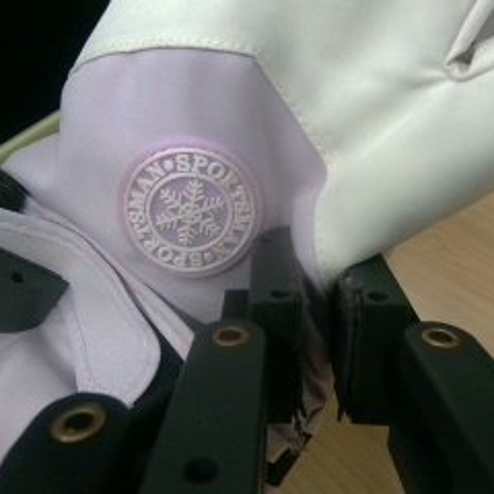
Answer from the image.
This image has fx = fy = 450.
Input: If the glove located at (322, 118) tows the round logo behind it, which way is the pair heading in the image, right or left?
Output: right
Input: In standard pixel coordinates, does the glove have a larger x-coordinate than the round logo?
Output: yes
Input: Suppose the image is rotated 180 degrees. Which of the round logo or the glove would end up nearer the bottom edge?
Output: the glove
